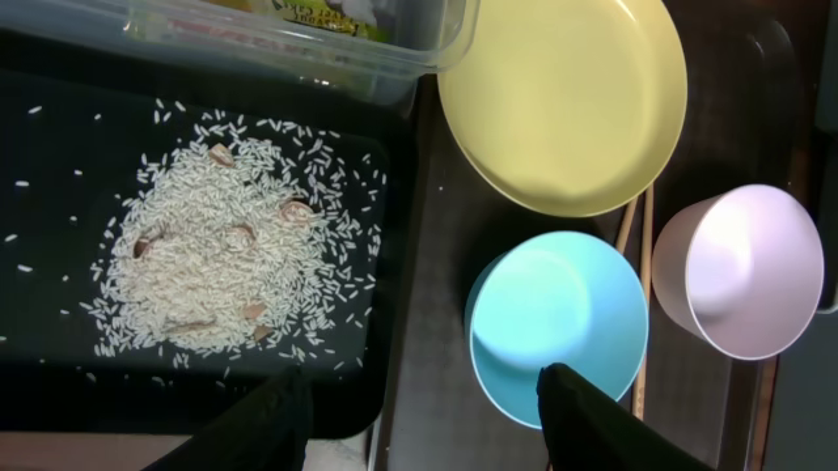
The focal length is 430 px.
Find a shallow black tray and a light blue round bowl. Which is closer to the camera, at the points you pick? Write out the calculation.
Shallow black tray: at (76, 80), depth: about 23.0 cm
Light blue round bowl: at (557, 309), depth: about 30.2 cm
Compare the depths: 23.0 < 30.2
Closer: shallow black tray
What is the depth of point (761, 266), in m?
0.323
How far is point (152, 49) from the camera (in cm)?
20.1
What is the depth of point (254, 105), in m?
0.245
